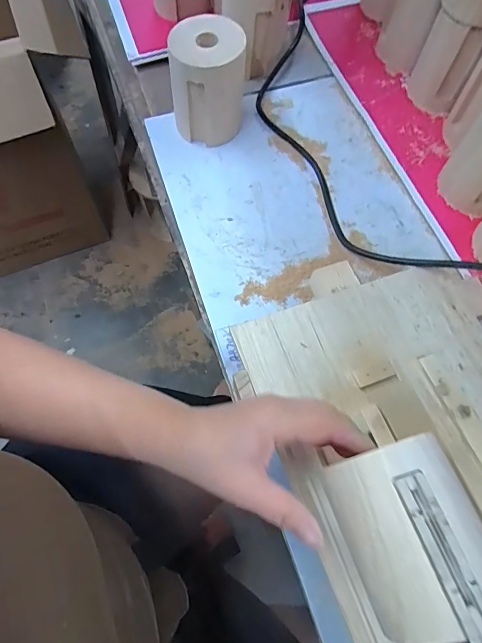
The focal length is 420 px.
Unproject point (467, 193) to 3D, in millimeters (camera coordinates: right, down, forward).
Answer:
(236, -134, 469)

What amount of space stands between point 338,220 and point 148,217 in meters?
0.93

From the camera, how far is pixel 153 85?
22.37 inches

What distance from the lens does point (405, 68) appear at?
1.889 feet

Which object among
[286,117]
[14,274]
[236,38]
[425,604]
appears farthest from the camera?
[14,274]

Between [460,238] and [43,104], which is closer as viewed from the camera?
[460,238]

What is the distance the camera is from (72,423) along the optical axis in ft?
0.87

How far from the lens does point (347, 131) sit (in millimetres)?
531

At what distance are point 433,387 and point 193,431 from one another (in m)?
0.21

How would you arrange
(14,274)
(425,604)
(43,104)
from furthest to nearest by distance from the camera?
(14,274) → (43,104) → (425,604)

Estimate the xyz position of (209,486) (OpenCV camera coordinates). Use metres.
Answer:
(-0.020, 0.101, 0.251)

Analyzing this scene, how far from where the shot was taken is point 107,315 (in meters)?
1.16

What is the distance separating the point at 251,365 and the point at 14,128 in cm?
72.4

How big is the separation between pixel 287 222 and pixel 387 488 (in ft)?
0.99

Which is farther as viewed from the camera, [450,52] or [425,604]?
[450,52]

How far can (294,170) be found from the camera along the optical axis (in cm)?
50.2

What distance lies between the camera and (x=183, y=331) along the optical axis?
1.14 m

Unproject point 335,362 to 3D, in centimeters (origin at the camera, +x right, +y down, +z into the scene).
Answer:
(8.0, 3.6, 37.0)

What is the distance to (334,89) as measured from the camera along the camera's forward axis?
56.3 cm

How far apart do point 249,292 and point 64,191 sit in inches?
31.83

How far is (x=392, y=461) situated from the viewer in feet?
0.82

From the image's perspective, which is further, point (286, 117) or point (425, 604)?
point (286, 117)

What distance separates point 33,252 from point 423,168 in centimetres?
103.2
